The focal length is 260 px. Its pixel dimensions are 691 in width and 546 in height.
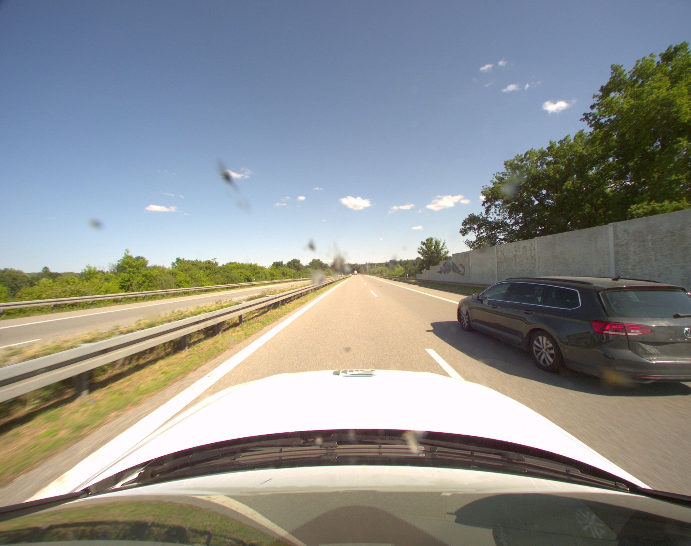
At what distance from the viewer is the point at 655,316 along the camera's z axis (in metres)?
2.66

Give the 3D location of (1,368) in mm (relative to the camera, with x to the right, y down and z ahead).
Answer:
(-3348, 917, 2479)

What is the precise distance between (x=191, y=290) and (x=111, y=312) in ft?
42.1

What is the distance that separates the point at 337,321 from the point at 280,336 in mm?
2222

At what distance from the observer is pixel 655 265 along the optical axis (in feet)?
28.7

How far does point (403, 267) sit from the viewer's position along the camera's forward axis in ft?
216

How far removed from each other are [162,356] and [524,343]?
6460 millimetres

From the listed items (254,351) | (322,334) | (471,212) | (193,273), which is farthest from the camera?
(471,212)

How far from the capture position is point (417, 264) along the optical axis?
144ft

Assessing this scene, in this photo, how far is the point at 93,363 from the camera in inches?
123

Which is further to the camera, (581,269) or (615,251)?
(581,269)

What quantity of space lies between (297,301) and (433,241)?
34.4 metres

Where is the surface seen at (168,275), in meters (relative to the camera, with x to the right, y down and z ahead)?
(-21.97, 0.46, 31.27)

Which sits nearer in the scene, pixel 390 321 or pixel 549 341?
pixel 549 341

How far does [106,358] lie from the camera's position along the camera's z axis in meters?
3.26

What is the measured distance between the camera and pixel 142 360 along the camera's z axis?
15.5 feet

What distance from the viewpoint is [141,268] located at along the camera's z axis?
25862mm

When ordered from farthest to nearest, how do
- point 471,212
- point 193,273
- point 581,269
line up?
point 471,212, point 193,273, point 581,269

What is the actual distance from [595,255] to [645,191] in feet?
65.2

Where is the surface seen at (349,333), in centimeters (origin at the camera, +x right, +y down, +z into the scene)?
(-1, 155, 660)

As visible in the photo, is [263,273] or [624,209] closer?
[624,209]

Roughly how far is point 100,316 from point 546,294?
1737cm

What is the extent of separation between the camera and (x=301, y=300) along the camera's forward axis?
1474cm
